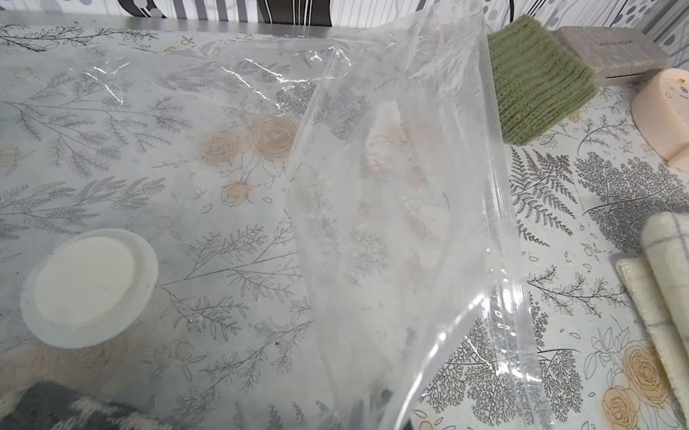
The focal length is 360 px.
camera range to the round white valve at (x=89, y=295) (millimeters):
216
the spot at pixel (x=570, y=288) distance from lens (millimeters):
279
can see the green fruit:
no
